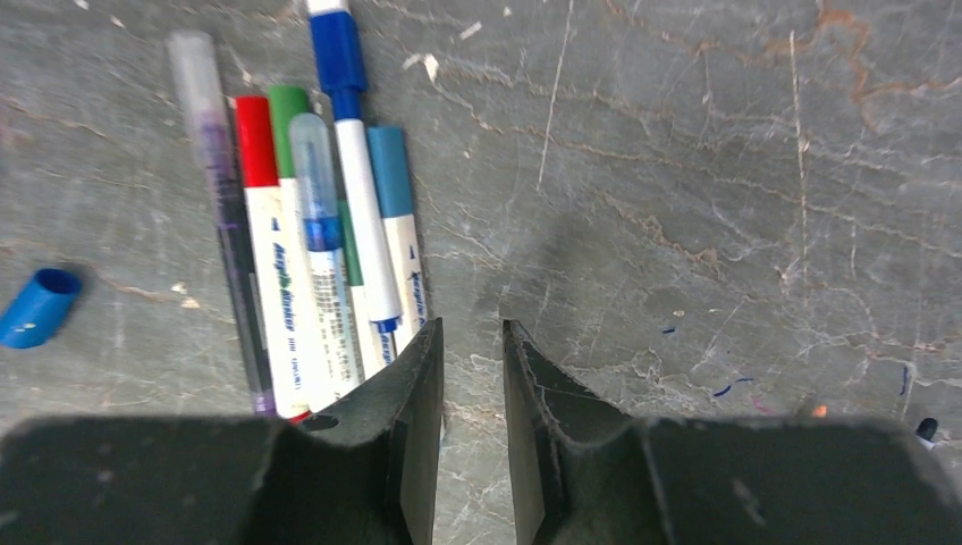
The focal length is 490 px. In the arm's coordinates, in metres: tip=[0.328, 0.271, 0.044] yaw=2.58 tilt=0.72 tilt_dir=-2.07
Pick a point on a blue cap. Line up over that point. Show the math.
Blue cap: pixel (386, 136)
Going straight down, the gripper lands at: (479, 304)
Gap right in the image ≈ -0.031 m
Gap up in the image ≈ 0.060 m
Image right, in the arm's axes = (cos(yaw), sin(yaw)) = (cos(2.58), sin(2.58)) = (-0.846, 0.533)
Image up, in the arm's axes = (-sin(yaw), cos(yaw)) = (-0.533, -0.846)
Move = gap right × image right + gap up × image up = -0.031 × (-0.846, 0.533) + 0.060 × (-0.533, -0.846) = (-0.006, -0.067) m
Target = tip + move = (0.328, 0.271) + (-0.006, -0.067) = (0.322, 0.204) m
Distance to move = √((-0.006)² + (-0.067)²) = 0.067 m
Lined up before the move (within 0.02 m)? 0.067 ≥ 0.02, so no
